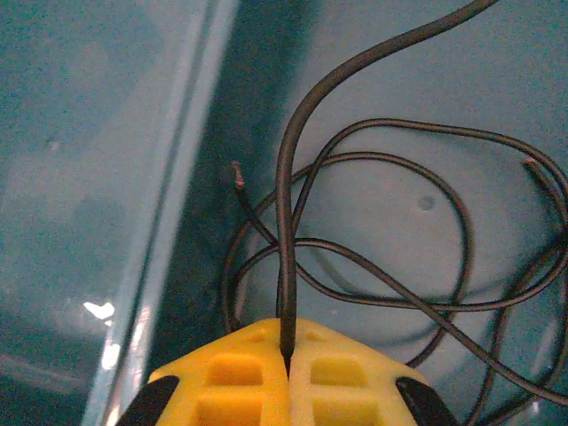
Operator: Seen from the camera, which is farther off, the spot at pixel (415, 377) or the spot at pixel (135, 143)?
[A] the spot at pixel (135, 143)
[B] the spot at pixel (415, 377)
Robot: [A] the spot at pixel (135, 143)
Operator: Quick sanity check: the spot at pixel (382, 408) more than 13 cm out from the camera?
[A] No
[B] Yes
Robot: [A] No
Operator: Is the spot at pixel (191, 68) nearer than 3.8 cm to the camera or not?
[A] Yes
[B] No
Robot: [B] No
Operator: What is the distance between the camera and the spot at pixel (130, 80)?
[A] 9.6 cm
[B] 6.1 cm
[C] 23.5 cm
[D] 15.0 cm
Robot: [D] 15.0 cm
Operator: How far is the spot at pixel (335, 140) from me, looking through this camera?
[A] 8.2 cm
[B] 2.7 cm
[C] 14.3 cm
[D] 4.7 cm
Robot: [C] 14.3 cm
Operator: i need the depth for the spot at pixel (71, 388)
[A] 10.6 cm
[B] 15.8 cm
Robot: [B] 15.8 cm
